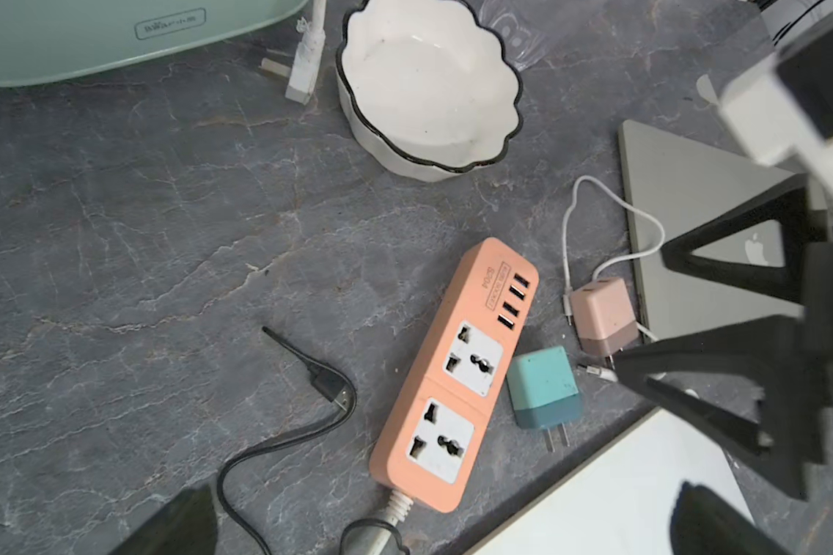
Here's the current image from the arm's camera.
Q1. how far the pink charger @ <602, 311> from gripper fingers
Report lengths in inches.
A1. 11.4 inches.

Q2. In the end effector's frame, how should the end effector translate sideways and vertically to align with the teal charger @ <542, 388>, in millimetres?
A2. Right 67 millimetres, then down 145 millimetres.

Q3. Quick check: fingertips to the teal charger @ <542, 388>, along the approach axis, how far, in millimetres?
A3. 183 millimetres.

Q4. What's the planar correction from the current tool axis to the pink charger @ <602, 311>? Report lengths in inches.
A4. Right 4.7 inches, then down 4.9 inches.

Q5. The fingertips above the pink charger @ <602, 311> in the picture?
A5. No.

